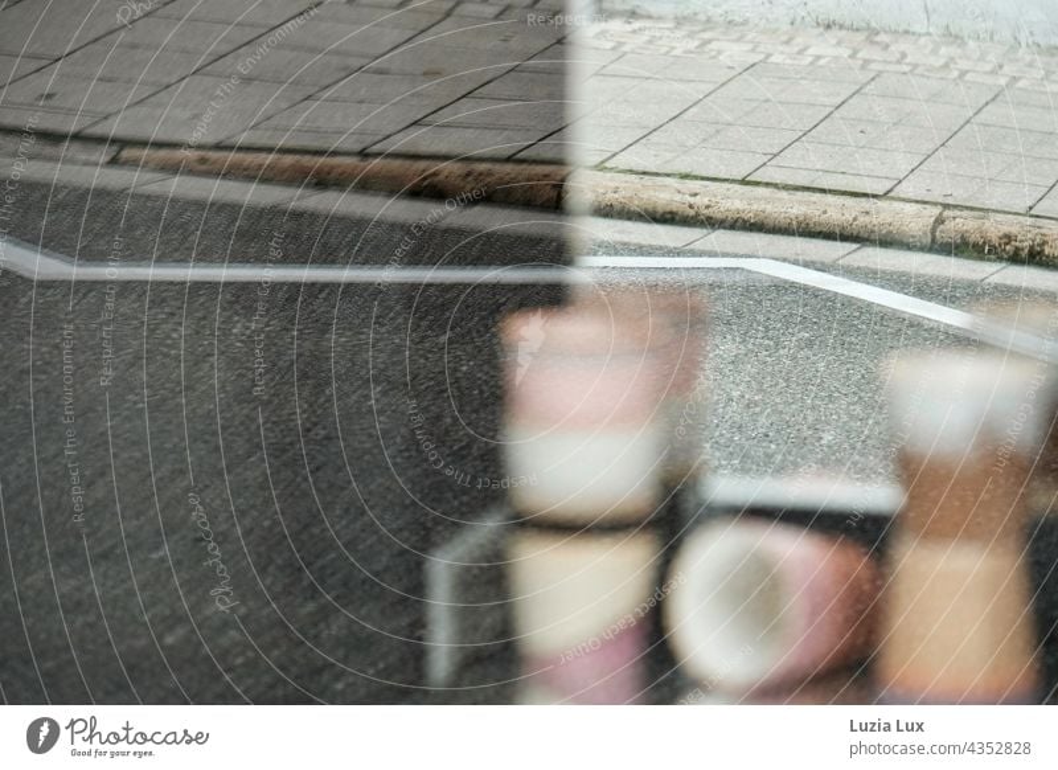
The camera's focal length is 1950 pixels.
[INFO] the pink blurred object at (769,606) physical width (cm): 7.9
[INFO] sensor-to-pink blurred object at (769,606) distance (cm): 91.7
